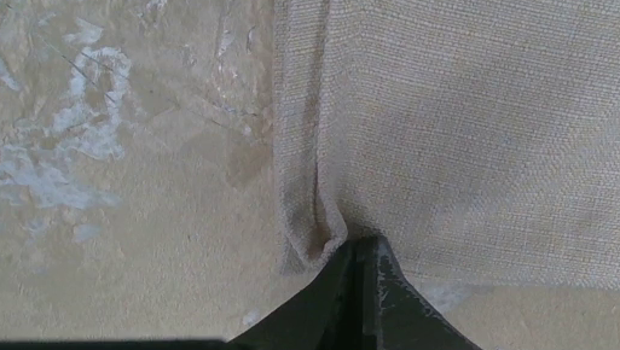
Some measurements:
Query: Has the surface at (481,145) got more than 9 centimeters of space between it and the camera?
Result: yes
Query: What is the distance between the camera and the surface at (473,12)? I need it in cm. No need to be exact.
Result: 12 centimeters
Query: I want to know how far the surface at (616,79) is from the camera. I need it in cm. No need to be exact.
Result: 12 centimeters
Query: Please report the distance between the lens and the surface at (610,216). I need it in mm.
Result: 140 millimeters
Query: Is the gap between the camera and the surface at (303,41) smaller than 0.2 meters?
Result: yes
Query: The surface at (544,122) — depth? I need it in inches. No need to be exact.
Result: 5 inches
